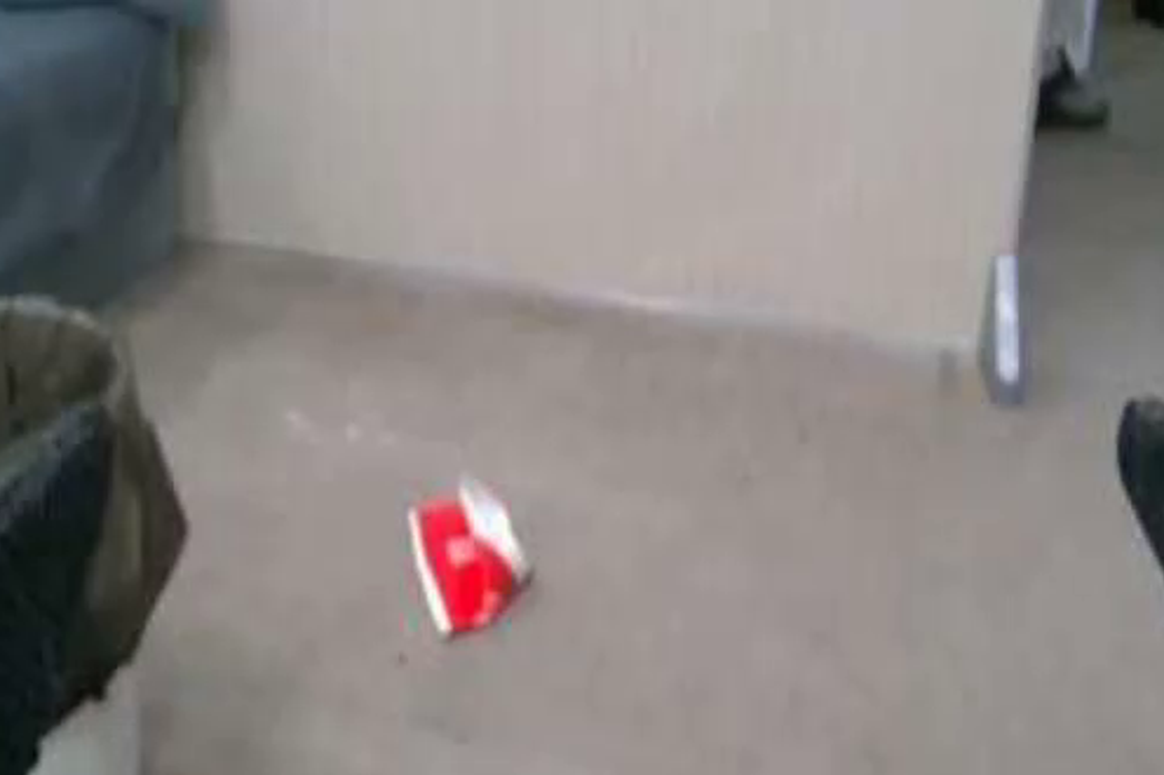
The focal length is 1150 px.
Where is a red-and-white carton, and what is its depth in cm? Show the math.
Pixel: (465, 560)
Opposite edges: (417, 580), (517, 538)
Apparent span = sqrt((517 - 417)**2 + (580 - 538)**2) = 108 px
Actual span ~ 10.1 cm
Distance = focal length * actual span / apparent span = 1150 * 10.1 / 108 = 107.5 cm
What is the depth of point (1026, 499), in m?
1.264
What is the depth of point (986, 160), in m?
1.503
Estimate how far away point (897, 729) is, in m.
0.942
